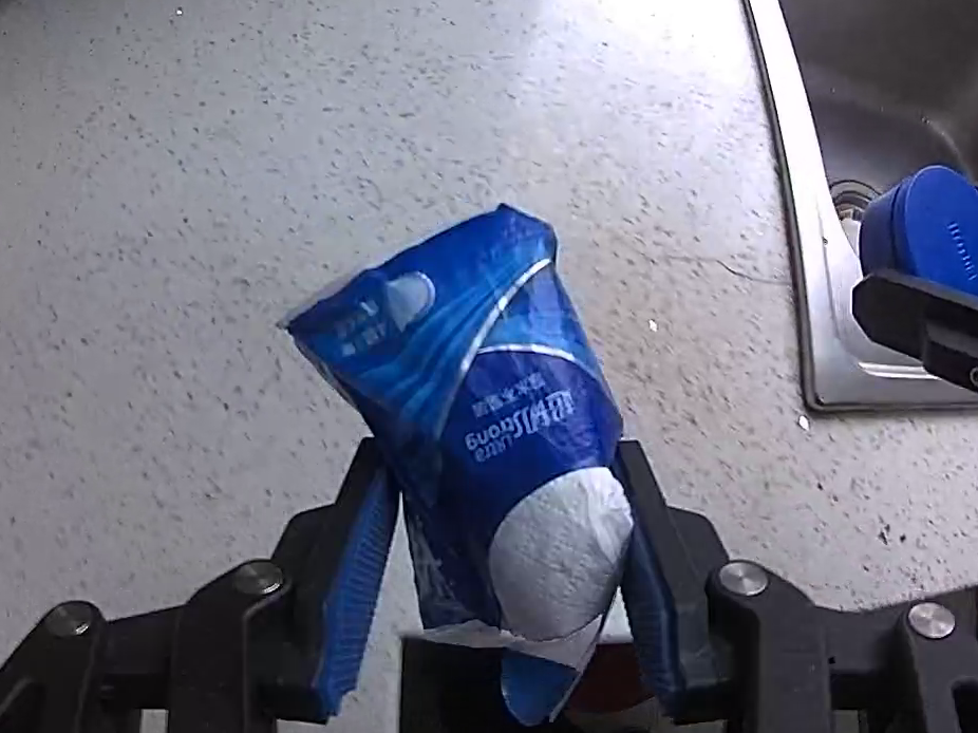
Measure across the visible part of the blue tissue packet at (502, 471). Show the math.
True span ≈ 4.0 cm
Endpoints: (406, 516), (619, 417)
Apparent span = sqrt((619 - 406)^2 + (516 - 417)^2) = 235 px
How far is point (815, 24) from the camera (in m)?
0.45
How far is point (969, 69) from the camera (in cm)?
46.1
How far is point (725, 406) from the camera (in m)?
0.22
